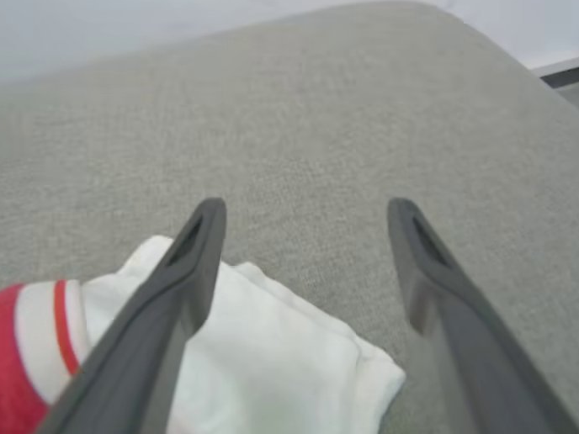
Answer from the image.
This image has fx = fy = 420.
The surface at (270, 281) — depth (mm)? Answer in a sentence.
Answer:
From the lens, the surface at (270, 281) is about 186 millimeters away.
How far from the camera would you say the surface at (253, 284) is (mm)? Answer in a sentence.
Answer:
Looking through the camera, the surface at (253, 284) is about 176 millimeters away.
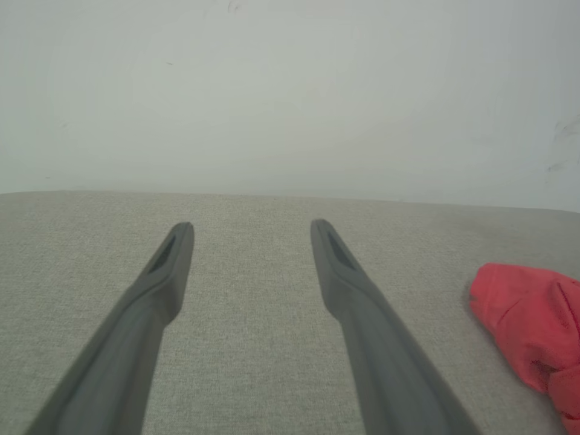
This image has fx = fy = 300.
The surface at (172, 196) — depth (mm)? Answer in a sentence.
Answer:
From the lens, the surface at (172, 196) is about 424 millimeters away.
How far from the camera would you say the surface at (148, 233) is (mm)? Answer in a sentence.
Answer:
Looking through the camera, the surface at (148, 233) is about 331 millimeters away.
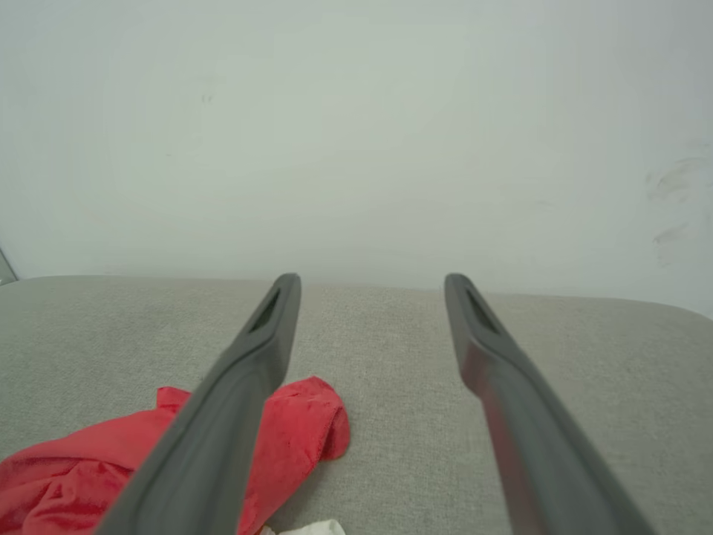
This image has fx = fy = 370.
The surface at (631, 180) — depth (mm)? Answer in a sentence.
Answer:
From the lens, the surface at (631, 180) is about 533 millimeters away.
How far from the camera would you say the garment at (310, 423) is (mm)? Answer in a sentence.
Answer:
Looking through the camera, the garment at (310, 423) is about 270 millimeters away.
